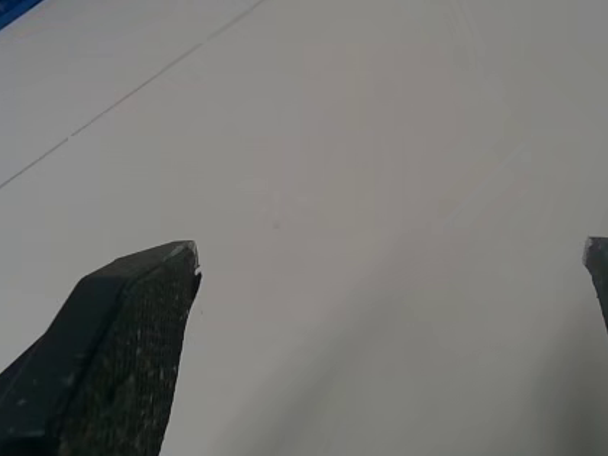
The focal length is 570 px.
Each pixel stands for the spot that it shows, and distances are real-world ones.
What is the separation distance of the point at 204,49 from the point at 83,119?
2.88 inches

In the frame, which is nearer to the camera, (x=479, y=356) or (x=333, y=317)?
(x=479, y=356)

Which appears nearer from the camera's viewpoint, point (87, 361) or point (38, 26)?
point (87, 361)

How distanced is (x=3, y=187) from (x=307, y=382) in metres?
0.208

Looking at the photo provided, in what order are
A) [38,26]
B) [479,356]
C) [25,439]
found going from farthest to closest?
[38,26] > [479,356] > [25,439]

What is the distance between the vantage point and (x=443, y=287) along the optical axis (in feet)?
0.510

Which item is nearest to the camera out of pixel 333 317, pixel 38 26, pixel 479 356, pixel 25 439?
pixel 25 439

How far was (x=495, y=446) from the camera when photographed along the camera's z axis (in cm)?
11.9

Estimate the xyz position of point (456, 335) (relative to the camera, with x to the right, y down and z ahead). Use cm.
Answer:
(3.9, 2.7, 14.4)

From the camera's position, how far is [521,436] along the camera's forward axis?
0.384 ft

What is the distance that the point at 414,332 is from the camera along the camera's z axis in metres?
0.149

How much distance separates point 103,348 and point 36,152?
260 mm

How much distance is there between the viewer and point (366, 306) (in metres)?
0.160

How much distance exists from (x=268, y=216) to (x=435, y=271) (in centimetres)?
6.5

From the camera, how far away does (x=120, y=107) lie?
0.297 m

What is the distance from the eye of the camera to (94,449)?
65 mm

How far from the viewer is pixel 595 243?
3.85 inches

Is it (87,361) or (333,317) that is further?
(333,317)

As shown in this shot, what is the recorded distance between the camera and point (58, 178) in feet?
0.892

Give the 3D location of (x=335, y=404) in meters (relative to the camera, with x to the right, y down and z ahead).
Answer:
(0.008, 0.044, 0.142)

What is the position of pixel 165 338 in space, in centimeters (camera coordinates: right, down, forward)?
(-2.1, 1.7, 8.9)

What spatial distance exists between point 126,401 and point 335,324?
9.2 centimetres
